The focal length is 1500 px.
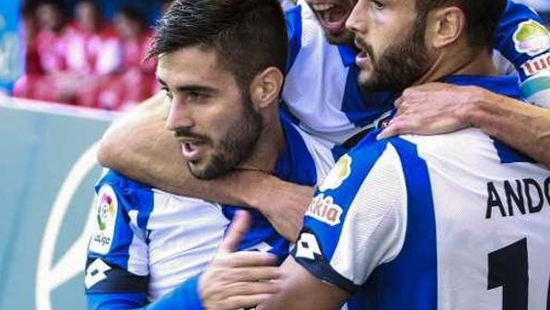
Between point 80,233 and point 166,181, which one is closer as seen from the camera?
point 166,181

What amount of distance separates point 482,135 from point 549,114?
0.21m

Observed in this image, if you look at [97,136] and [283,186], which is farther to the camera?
[97,136]

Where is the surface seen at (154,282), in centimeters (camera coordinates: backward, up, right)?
(-371, -31, -30)

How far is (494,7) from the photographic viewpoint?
3.39 meters

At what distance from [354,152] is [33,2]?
37.1ft

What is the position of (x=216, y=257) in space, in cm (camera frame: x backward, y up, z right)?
(-336, -23, -13)

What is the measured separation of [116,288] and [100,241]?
0.15m

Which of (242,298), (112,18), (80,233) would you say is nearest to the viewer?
(242,298)

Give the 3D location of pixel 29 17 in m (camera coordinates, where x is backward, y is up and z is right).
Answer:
(-14.19, 1.29, -2.32)

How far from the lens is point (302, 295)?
3.22m

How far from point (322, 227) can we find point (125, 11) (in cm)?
1017

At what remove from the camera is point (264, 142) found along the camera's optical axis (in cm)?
376

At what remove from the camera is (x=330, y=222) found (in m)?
3.23

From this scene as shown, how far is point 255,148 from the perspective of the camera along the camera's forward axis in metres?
3.75

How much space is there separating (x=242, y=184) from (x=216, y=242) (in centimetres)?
16

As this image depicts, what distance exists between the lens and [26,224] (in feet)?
22.7

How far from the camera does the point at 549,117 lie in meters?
3.44

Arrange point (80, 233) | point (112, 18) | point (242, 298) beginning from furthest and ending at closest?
point (112, 18)
point (80, 233)
point (242, 298)

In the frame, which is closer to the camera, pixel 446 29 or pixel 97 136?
pixel 446 29

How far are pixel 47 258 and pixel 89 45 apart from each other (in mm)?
6807

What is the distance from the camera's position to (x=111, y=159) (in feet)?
12.6

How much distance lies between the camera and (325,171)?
12.5 ft
